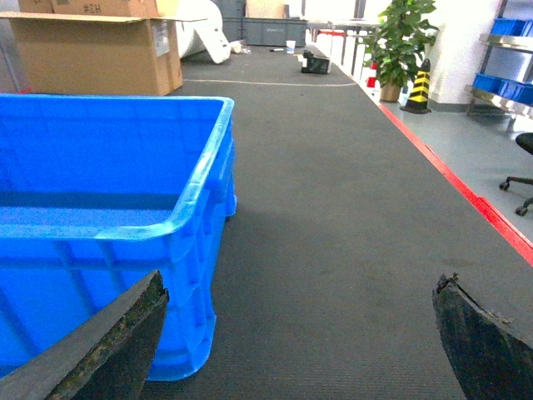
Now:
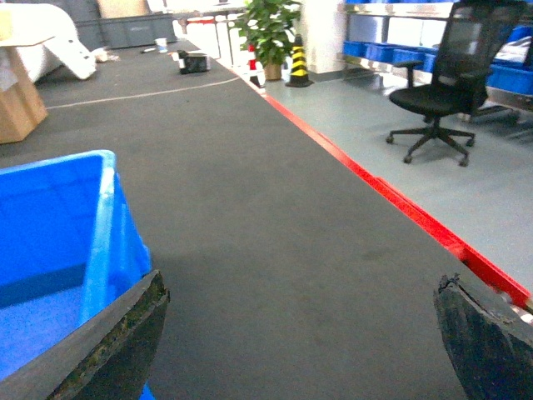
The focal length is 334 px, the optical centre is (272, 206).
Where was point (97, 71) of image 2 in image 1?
[229, 59]
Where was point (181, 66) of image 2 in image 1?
[304, 65]
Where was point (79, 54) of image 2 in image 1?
[219, 42]
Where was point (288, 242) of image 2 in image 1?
[366, 228]
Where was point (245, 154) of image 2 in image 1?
[344, 147]
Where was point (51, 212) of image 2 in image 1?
[171, 140]
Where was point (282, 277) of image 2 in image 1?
[353, 254]
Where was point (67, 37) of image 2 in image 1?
[214, 26]
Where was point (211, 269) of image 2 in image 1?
[287, 230]
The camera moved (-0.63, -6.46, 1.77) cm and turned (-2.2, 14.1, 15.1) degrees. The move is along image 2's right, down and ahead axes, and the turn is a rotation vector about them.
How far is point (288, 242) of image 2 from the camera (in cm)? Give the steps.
Same point in image 1: (366, 228)
Lens distortion: small
Corrected for the turn = (366, 228) rotated by (2.2, -14.1, -15.1) degrees = (283, 201)
Parallax in y = 201 − 242 = -41 px
Pixels from centre = 201 − 206 = -5 px
Depth = (focal length × move down − pixels from centre × move ahead) ÷ parallax = (334 × (-6.46) − (-5) × 1.77) ÷ (-41) = (-2157.64 − (-8.85)) ÷ (-41) = -2148.79 ÷ (-41) = 52.4 cm
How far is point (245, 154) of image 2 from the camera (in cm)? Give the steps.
Same point in image 1: (344, 147)
Lens distortion: small
Corrected for the turn = (344, 147) rotated by (2.2, -14.1, -15.1) degrees = (243, 129)
Parallax in y = 129 − 154 = -25 px
Pixels from centre = 129 − 206 = -77 px
Depth = (focal length × move down − pixels from centre × move ahead) ÷ parallax = (334 × (-6.46) − (-77) × 1.77) ÷ (-25) = (-2157.64 − (-136.29)) ÷ (-25) = -2021.35 ÷ (-25) = 80.9 cm
